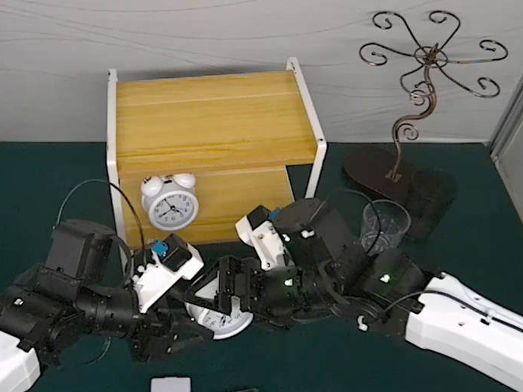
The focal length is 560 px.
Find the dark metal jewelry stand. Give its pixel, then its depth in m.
(426, 196), 1.006 m
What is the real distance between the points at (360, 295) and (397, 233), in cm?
53.2
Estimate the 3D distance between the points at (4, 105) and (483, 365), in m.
1.017
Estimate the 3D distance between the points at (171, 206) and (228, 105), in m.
0.177
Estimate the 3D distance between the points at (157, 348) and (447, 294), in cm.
32.1
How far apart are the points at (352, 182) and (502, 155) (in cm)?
38.0
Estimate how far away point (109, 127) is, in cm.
76.6
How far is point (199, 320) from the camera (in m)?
0.682
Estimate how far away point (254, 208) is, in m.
0.720
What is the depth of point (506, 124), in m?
1.202
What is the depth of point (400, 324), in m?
0.521
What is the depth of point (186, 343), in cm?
67.8
